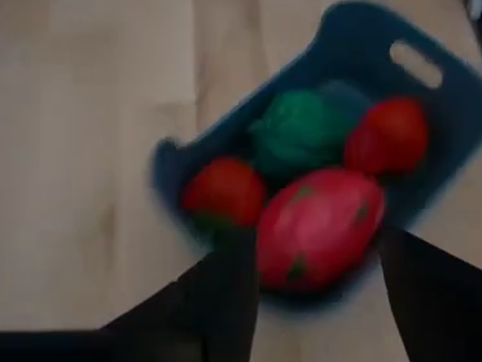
Which way, right or left in the camera's view, would the teal tupperware at (455, 82) move if kicked on the side turned toward the red-pink fruit at (318, 227)?

right

Is the red-pink fruit at (318, 227) closest to the right or left edge of the photo?

right

If the teal tupperware at (455, 82) were moved across to the opposite side of the gripper, which way would it go in the image, right or left?

left

Sweeping a ruler's edge top-to-bottom across the picture, which object does it meet first, the teal tupperware at (455, 82) or the red-pink fruit at (318, 227)?

the teal tupperware

